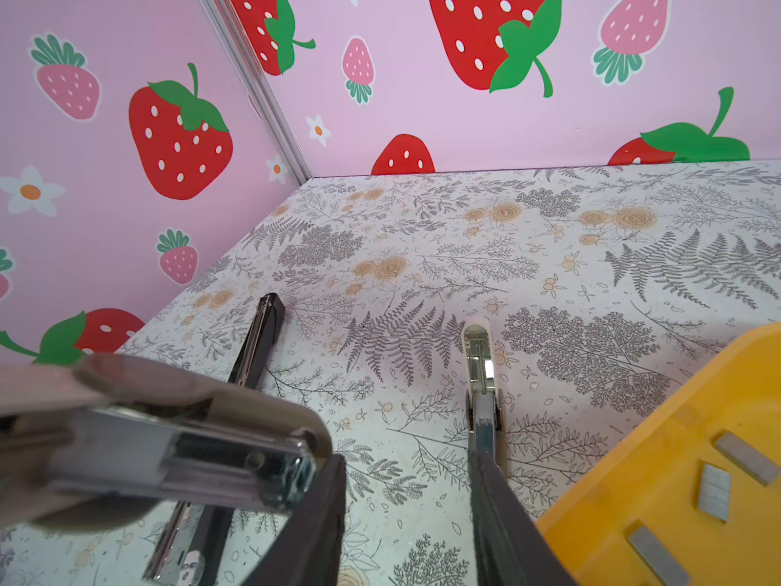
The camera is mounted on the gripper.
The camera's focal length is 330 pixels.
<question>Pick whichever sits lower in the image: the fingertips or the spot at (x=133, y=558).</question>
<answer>In the image, the spot at (x=133, y=558) appears lower than the fingertips.</answer>
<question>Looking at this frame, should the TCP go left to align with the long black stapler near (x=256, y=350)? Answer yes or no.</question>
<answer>Yes</answer>
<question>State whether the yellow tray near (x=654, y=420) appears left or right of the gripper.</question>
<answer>Right.</answer>
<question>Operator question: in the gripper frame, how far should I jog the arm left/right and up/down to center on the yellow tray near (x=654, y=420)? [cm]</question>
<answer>The in-plane displacement from the gripper axis to the yellow tray near (x=654, y=420) amounts to 12.9 centimeters to the right and 4.8 centimeters down.</answer>
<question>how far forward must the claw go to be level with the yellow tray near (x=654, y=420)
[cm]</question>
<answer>About 5.9 centimeters along the axis.</answer>
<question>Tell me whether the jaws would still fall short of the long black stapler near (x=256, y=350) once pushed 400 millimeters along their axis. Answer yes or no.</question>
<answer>No</answer>
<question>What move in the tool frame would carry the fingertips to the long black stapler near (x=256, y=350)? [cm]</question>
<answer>It's 16.6 centimeters to the left, 13.8 centimeters down and 23.6 centimeters forward in the gripper's frame.</answer>
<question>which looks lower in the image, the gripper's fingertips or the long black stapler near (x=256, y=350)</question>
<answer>In the image, the gripper's fingertips appear lower than the long black stapler near (x=256, y=350).</answer>
